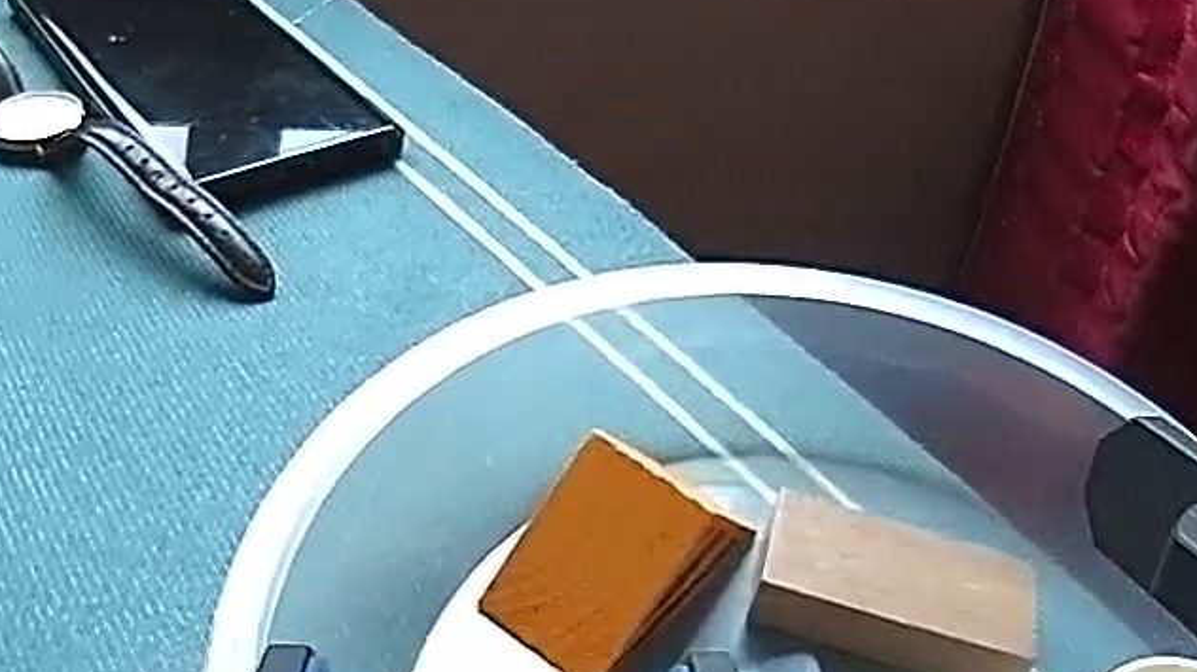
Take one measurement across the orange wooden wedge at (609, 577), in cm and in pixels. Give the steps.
True size ≈ 4.3 cm
Endpoints: (550, 666), (677, 477)
Size in pixels = √((677 − 550)² + (666 − 477)²) = 228 px
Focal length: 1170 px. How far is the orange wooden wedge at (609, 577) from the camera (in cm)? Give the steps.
Depth = focal length × true size / size in pixels = 1170 × 4.3 / 228 = 22.1 cm
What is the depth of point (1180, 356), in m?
0.45
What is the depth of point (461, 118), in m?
0.36
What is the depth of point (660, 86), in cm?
68.9
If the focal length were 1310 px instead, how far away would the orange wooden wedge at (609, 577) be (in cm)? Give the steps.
Depth = focal length × true size / size in pixels = 1310 × 4.3 / 228 = 24.7 cm
